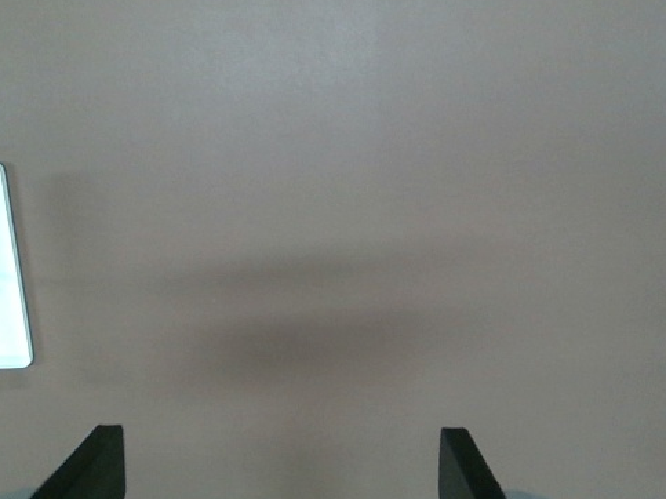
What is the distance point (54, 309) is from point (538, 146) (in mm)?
577

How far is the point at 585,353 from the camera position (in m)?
0.65

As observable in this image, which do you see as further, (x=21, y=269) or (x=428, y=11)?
(x=21, y=269)

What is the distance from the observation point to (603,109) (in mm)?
582

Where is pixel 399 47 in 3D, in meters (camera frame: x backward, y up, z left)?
(-0.560, 0.214, -0.070)

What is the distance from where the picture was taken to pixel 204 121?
56.8 cm

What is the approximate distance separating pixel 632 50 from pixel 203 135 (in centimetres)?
47.0

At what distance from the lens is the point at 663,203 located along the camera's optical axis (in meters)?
0.61

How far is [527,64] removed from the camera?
0.57 m

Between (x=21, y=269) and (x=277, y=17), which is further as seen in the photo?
(x=21, y=269)

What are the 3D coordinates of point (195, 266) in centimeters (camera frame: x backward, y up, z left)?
(-60.3, -1.9, 15.7)

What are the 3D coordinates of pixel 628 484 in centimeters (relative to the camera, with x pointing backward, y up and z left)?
(-68.6, -29.6, -37.1)

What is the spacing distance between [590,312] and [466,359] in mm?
155

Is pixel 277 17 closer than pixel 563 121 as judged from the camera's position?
Yes

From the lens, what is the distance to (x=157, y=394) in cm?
63.5

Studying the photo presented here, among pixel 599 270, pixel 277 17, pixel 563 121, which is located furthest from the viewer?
pixel 599 270

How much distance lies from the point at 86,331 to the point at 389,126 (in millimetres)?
419

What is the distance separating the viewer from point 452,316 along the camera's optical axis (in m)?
0.63

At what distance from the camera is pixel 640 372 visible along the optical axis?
25.71 inches

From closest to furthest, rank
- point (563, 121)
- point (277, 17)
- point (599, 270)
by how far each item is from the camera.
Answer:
point (277, 17) < point (563, 121) < point (599, 270)

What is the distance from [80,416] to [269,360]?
0.789 feet

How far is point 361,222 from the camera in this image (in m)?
0.60
